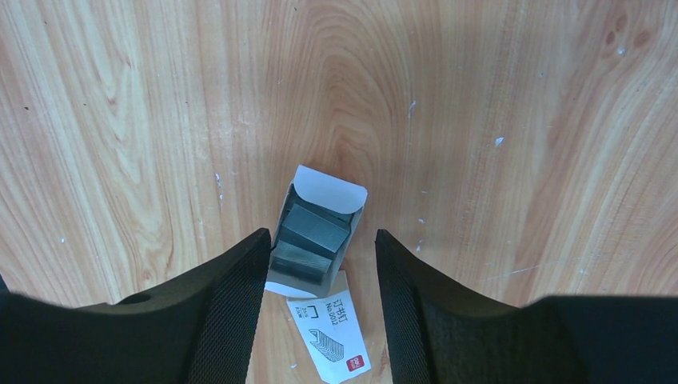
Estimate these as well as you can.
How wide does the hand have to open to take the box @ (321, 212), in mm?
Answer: Roughly 30 mm.
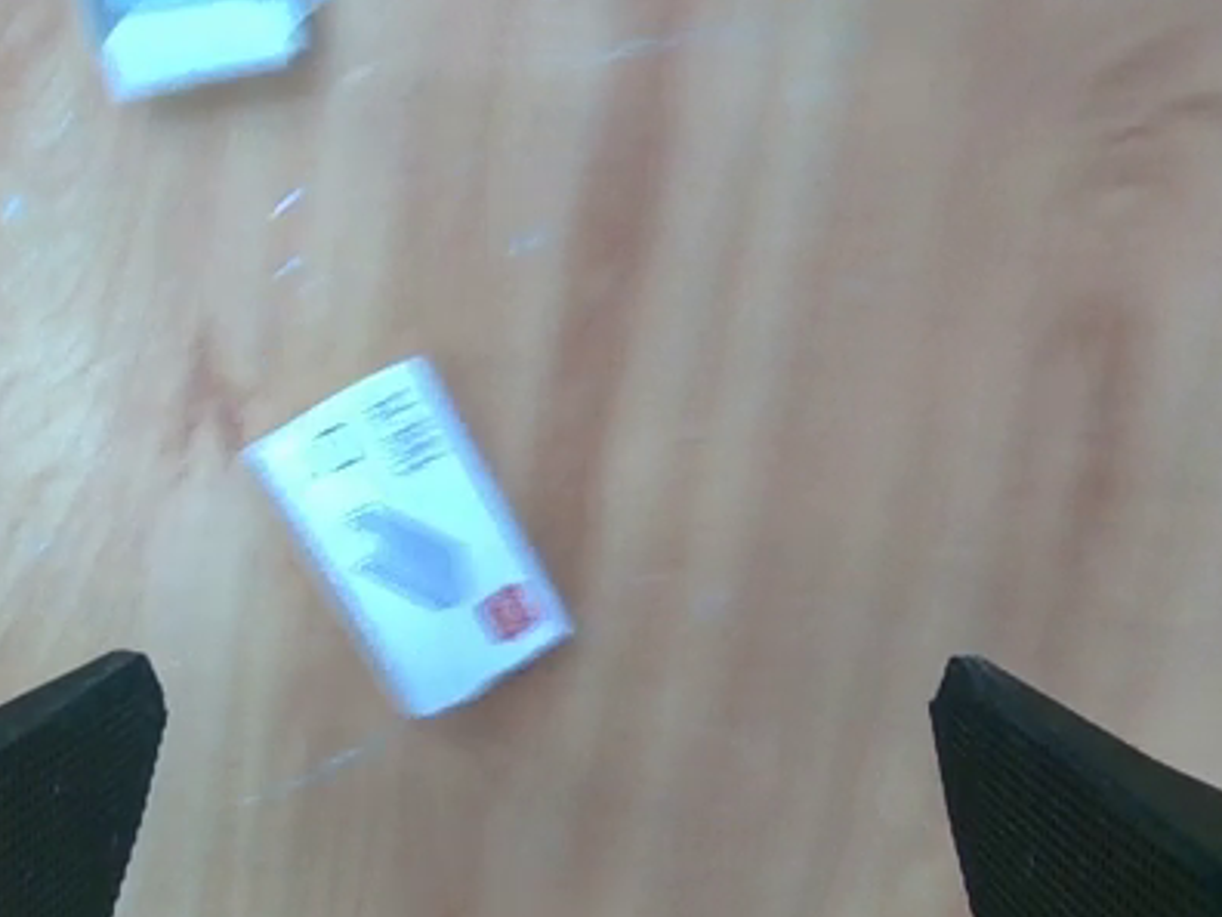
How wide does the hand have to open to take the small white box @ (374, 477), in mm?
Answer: Roughly 31 mm.
